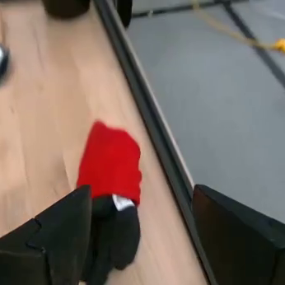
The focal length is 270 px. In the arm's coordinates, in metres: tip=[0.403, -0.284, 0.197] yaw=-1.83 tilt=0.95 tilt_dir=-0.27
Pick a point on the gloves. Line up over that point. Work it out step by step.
Gloves: pixel (111, 185)
Where the gripper would land: (124, 266)
Error right in the image ≈ -0.012 m
Error up in the image ≈ 0.065 m
Image right, in the arm's axes = (cos(yaw), sin(yaw)) = (cos(-1.83), sin(-1.83)) = (-0.256, -0.967)
Image up, in the arm's axes = (-sin(yaw), cos(yaw)) = (0.967, -0.256)
Move = error right * image right + error up * image up = -0.012 * (-0.256, -0.967) + 0.065 * (0.967, -0.256) = (0.066, -0.005) m
Target = tip + move = (0.403, -0.284) + (0.066, -0.005) = (0.469, -0.289) m
Length of the move = sqrt(0.066^2 + (-0.005)^2) = 0.066 m
Lined up to begin with (within 0.02 m)? 0.066 >= 0.02, so no
